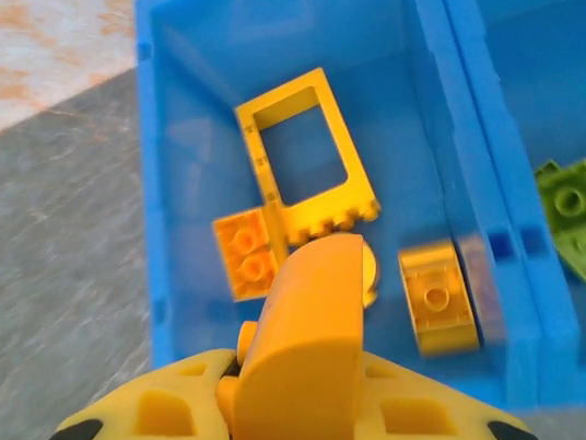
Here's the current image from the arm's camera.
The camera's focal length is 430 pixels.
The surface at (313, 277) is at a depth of 0.07 metres.
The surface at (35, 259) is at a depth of 0.37 metres.
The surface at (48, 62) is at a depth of 0.36 metres.
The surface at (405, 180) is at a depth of 0.28 metres.
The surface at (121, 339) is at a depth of 0.32 metres.
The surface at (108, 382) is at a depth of 0.32 metres.
